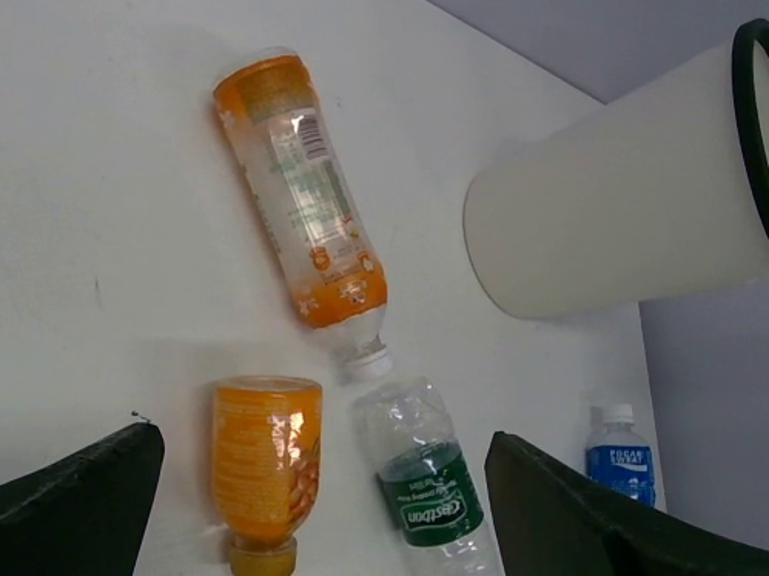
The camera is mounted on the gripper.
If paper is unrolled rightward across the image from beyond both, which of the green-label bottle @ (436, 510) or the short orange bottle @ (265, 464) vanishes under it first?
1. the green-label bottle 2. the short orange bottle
2. the short orange bottle
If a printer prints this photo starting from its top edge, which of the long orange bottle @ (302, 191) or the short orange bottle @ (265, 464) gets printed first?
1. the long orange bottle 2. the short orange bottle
1. the long orange bottle
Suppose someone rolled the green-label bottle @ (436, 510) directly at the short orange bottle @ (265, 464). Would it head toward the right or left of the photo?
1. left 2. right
1. left
